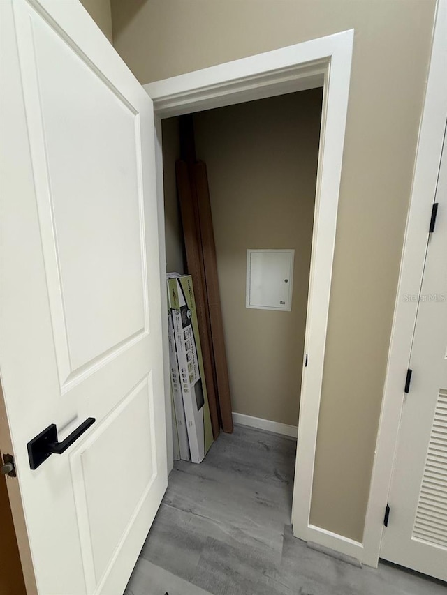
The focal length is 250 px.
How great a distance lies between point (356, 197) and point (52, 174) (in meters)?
0.97

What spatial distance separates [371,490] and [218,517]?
31.8 inches

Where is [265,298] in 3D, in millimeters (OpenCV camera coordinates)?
(316, 10, 1854)

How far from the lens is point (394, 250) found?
0.91 meters

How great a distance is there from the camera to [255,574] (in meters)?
1.10

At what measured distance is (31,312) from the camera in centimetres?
57

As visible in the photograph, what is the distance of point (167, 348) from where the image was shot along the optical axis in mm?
1472

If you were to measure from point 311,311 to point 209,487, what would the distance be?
4.22 ft

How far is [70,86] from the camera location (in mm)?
656

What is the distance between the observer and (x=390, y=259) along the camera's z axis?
3.01 ft

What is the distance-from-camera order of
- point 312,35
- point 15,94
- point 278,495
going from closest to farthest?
point 15,94 → point 312,35 → point 278,495

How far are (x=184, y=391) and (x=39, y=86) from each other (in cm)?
154

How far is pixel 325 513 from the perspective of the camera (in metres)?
1.18

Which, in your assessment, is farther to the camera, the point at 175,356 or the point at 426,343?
the point at 175,356

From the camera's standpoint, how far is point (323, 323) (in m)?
1.03

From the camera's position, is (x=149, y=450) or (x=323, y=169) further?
(x=149, y=450)

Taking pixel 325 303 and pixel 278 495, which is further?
pixel 278 495

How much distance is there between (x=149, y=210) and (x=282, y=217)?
3.25 feet

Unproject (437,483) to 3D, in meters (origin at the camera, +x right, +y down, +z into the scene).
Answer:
(0.87, 0.75, 1.00)

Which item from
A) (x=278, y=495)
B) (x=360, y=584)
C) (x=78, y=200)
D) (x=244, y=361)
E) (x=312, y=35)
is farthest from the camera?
(x=244, y=361)

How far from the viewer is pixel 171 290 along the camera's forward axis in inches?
59.7

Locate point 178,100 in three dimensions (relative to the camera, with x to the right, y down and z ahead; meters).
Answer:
(-0.20, -0.86, 1.08)

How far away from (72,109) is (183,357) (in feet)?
4.24
